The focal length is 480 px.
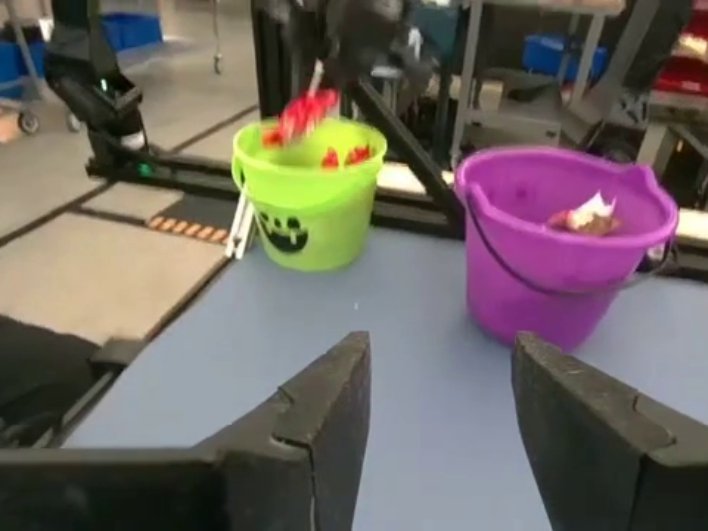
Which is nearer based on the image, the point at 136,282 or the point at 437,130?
the point at 136,282

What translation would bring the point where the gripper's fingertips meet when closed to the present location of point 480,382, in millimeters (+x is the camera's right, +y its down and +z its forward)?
(79, 73, 260)

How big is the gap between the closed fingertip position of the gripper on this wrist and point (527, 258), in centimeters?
23.3

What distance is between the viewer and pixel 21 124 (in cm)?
298.9

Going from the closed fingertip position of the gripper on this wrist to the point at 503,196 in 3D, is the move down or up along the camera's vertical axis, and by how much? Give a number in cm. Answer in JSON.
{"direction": "up", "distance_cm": 8.2}

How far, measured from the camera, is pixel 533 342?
9.6 cm

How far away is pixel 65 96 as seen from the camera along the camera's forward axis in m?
0.582

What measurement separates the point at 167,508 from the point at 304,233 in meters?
0.423

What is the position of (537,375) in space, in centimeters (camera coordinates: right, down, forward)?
(3.4, 2.1, 8.6)

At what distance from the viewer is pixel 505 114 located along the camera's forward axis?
2767 millimetres

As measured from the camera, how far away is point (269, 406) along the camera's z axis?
70mm

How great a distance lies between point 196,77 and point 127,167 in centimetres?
389.1

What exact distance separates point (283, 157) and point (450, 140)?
233.5 centimetres

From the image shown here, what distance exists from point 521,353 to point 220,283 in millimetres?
407

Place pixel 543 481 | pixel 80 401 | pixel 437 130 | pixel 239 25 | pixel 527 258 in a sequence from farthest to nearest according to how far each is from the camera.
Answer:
pixel 239 25 > pixel 437 130 > pixel 80 401 > pixel 527 258 > pixel 543 481

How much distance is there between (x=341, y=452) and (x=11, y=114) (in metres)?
3.619

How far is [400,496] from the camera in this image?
29.2 centimetres

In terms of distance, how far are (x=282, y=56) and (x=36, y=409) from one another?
0.373 metres

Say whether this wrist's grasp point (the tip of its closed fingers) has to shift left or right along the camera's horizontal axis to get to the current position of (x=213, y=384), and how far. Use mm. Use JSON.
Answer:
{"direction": "left", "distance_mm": 125}

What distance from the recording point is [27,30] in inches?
116.04

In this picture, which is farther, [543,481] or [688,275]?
[688,275]

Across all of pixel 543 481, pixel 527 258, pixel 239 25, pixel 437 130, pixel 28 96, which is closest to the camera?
pixel 543 481

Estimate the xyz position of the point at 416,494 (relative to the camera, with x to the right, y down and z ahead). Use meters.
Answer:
(0.039, 0.142, 0.293)

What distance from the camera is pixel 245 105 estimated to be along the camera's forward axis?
3537 mm

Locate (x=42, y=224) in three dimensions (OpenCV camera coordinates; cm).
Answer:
(-132.3, -17.3, 216.0)

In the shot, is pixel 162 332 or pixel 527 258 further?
pixel 162 332

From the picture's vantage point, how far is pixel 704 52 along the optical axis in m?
2.220
